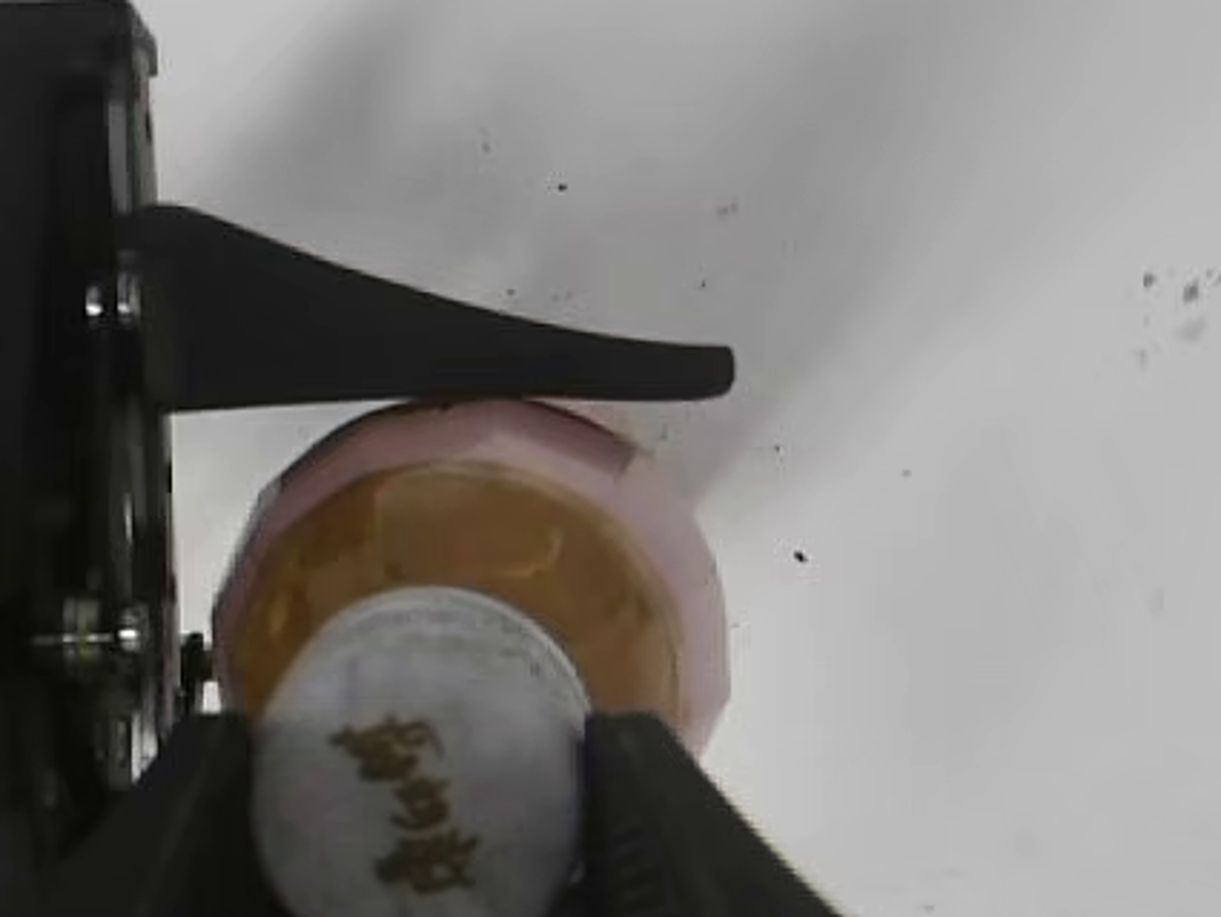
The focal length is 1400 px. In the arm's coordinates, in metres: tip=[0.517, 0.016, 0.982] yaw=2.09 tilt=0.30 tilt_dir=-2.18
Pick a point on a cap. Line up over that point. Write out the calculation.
Cap: pixel (425, 815)
Spot straight below the gripper: (423, 827)
Error right in the picture ≈ 0.002 m
Error up in the picture ≈ 0.008 m
Picture right, in the arm's axes = (cos(yaw), sin(yaw)) = (cos(2.09), sin(2.09)) = (-0.496, 0.868)
Picture up, in the arm's axes = (-sin(yaw), cos(yaw)) = (-0.868, -0.496)
Move = error right × picture right + error up × picture up = 0.002 × (-0.496, 0.868) + 0.008 × (-0.868, -0.496) = (-0.008, -0.002) m
Target = tip + move = (0.517, 0.016) + (-0.008, -0.002) = (0.509, 0.014) m
Distance to move = √((-0.008)² + (-0.002)²) = 0.008 m
Lined up already (within 0.02 m)? 0.008 < 0.02, so yes
